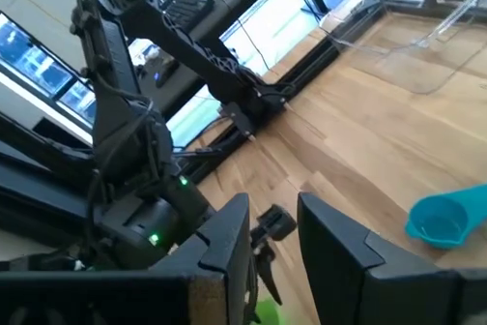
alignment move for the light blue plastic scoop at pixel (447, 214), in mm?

right: 228, down: 143

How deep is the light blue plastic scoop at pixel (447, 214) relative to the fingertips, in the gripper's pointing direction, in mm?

224

